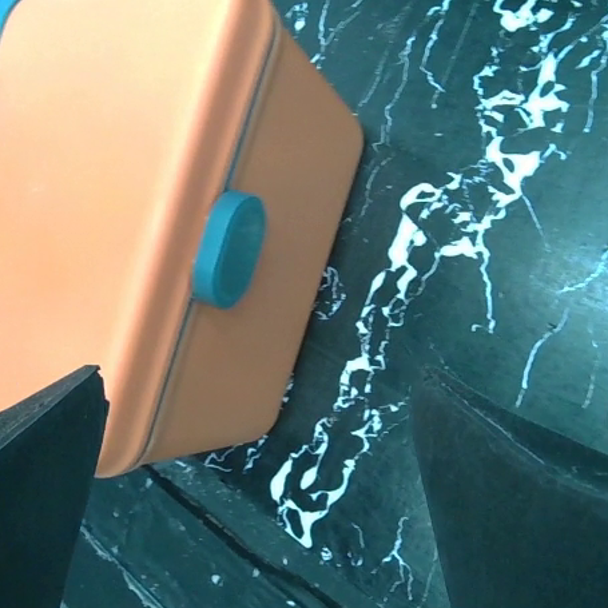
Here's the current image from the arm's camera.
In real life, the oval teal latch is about 4.5 centimeters long.
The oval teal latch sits 22.8 centimeters from the camera.
